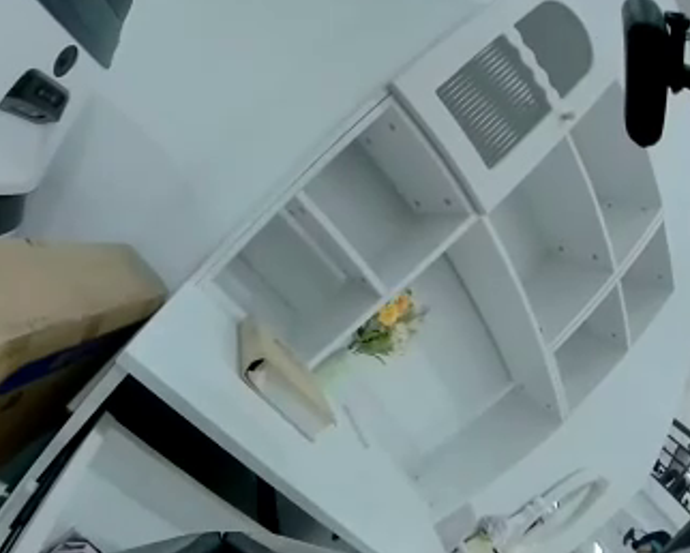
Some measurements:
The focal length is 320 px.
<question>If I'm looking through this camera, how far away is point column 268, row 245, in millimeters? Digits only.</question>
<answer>833</answer>
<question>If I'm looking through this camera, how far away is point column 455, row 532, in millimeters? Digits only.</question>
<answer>1206</answer>
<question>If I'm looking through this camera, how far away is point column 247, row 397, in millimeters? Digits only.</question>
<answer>369</answer>
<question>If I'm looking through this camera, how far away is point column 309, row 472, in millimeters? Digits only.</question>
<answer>356</answer>
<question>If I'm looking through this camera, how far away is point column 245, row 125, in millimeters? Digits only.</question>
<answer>787</answer>
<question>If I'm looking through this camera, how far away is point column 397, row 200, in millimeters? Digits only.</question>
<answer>912</answer>
